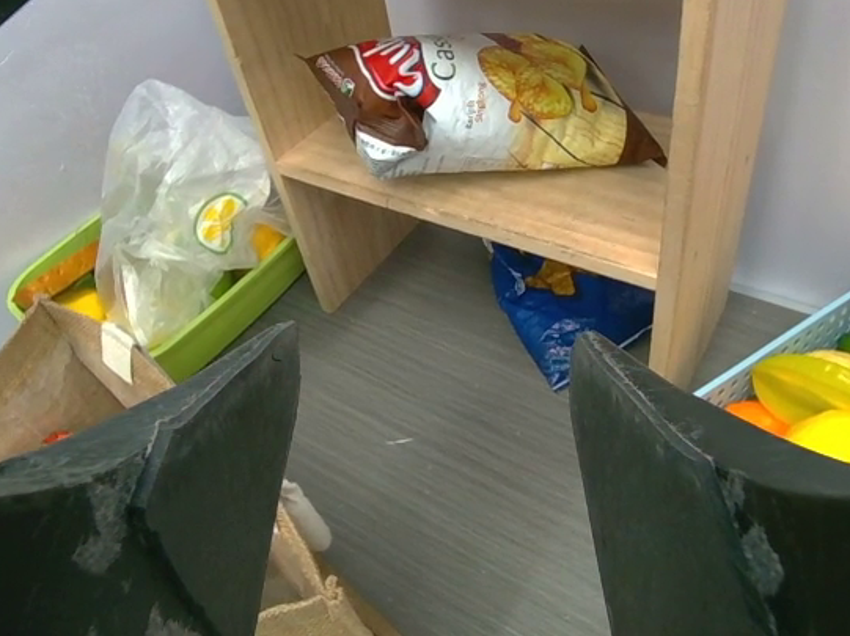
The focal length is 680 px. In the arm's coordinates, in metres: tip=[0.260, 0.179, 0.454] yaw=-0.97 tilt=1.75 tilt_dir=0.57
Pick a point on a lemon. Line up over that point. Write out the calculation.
Lemon: at (839, 434)
Going straight down, the gripper lands: below the picture
Offset right in the picture ≈ 0.233 m
Offset up in the picture ≈ 0.176 m
Picture right, in the arm's axes = (cos(yaw), sin(yaw)) = (cos(-0.97), sin(-0.97)) = (0.565, -0.825)
Picture up, in the arm's axes = (-sin(yaw), cos(yaw)) = (0.825, 0.565)
Move = offset right × picture right + offset up × picture up = 0.233 × (0.565, -0.825) + 0.176 × (0.825, 0.565) = (0.277, -0.093) m
Target = tip + move = (0.260, 0.179) + (0.277, -0.093) = (0.537, 0.086) m
Length of the move = √(0.277² + (-0.093)²) = 0.292 m
Lined up before the move (within 0.02 m)? 0.292 ≥ 0.02, so no
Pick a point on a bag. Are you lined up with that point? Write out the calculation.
Bag: at (456, 104)
Going straight down, the gripper lands: below the picture
Offset right in the picture ≈ -0.003 m
Offset up in the picture ≈ 0.357 m
Picture right, in the arm's axes = (cos(yaw), sin(yaw)) = (cos(-0.97), sin(-0.97)) = (0.565, -0.825)
Picture up, in the arm's axes = (-sin(yaw), cos(yaw)) = (0.825, 0.565)
Move = offset right × picture right + offset up × picture up = -0.003 × (0.565, -0.825) + 0.357 × (0.825, 0.565) = (0.293, 0.204) m
Target = tip + move = (0.260, 0.179) + (0.293, 0.204) = (0.553, 0.383) m
Length of the move = √(0.293² + 0.204²) = 0.357 m
Lined up (within 0.02 m)? 0.357 ≥ 0.02, so no
